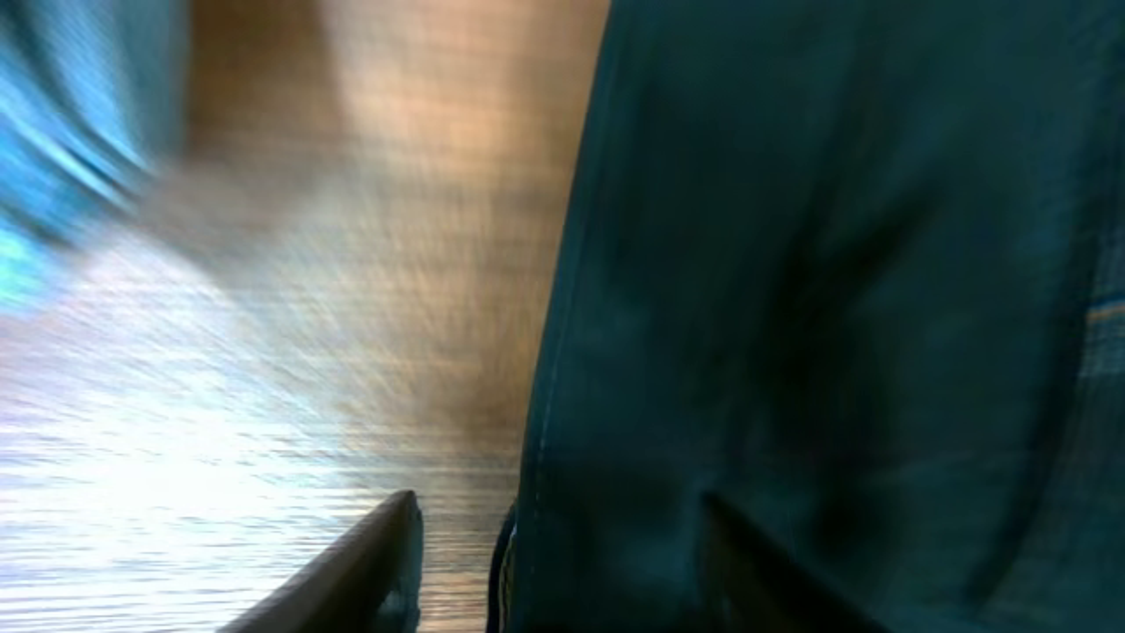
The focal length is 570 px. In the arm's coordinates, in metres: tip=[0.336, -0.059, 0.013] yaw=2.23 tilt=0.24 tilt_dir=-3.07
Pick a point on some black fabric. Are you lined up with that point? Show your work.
Black fabric: pixel (846, 199)
Where the gripper would land: (543, 453)
Gap right in the image: about 0.060 m
Gap up in the image: about 0.052 m
Image right, in the arm's axes = (cos(yaw), sin(yaw)) = (cos(2.23), sin(2.23)) = (-0.612, 0.790)
Image up, in the arm's axes = (-sin(yaw), cos(yaw)) = (-0.790, -0.612)
Move = gap right * image right + gap up * image up = 0.060 * (-0.612, 0.790) + 0.052 * (-0.790, -0.612) = (-0.078, 0.016) m
Target = tip + move = (0.336, -0.059) + (-0.078, 0.016) = (0.258, -0.043) m
Length of the move = sqrt((-0.078)^2 + 0.016^2) = 0.080 m
Lined up (within 0.02 m)? 0.080 >= 0.02, so no
